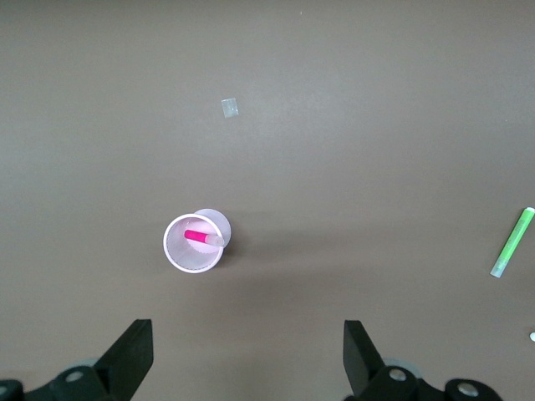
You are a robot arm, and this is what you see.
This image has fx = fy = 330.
In which lateral direction, left or right, does the pink marker sit relative to the gripper?
(A) left (B) right
Answer: A
70 cm forward along the gripper axis — would that still leave it short of the pink marker?
(A) Yes (B) No
Answer: B
